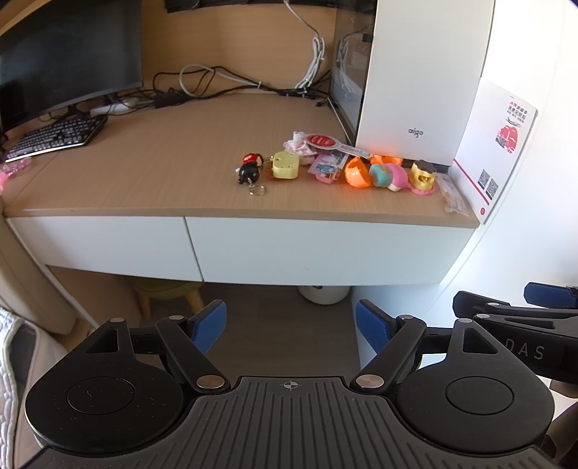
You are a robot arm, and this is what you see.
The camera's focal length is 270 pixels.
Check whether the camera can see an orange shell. yes
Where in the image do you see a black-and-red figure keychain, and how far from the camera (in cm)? (x=249, y=171), 39 centimeters
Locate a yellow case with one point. (x=286, y=165)
